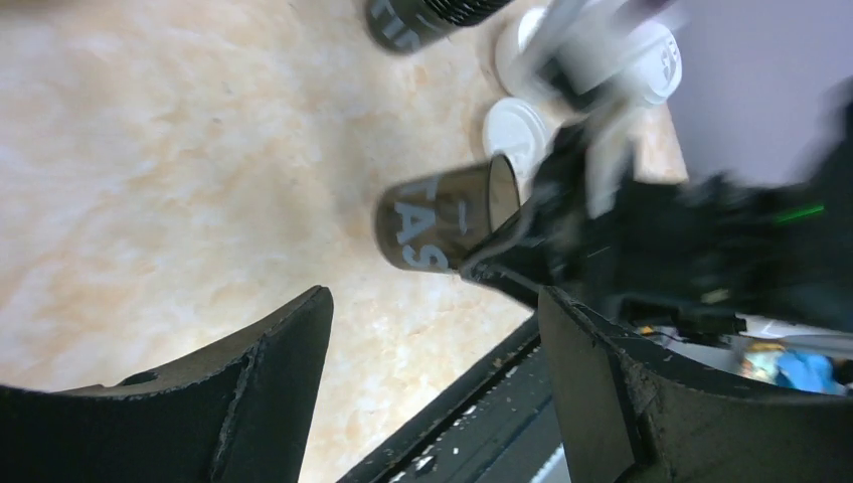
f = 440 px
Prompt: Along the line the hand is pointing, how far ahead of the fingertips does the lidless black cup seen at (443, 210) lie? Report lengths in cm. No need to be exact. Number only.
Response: 12

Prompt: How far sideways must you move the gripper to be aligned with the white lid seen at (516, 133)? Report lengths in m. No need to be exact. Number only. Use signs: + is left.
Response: -0.09

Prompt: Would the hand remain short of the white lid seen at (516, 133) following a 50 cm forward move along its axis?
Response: No

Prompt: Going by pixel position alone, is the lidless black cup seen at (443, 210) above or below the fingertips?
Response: Above

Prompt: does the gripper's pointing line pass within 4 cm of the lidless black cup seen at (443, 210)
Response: No

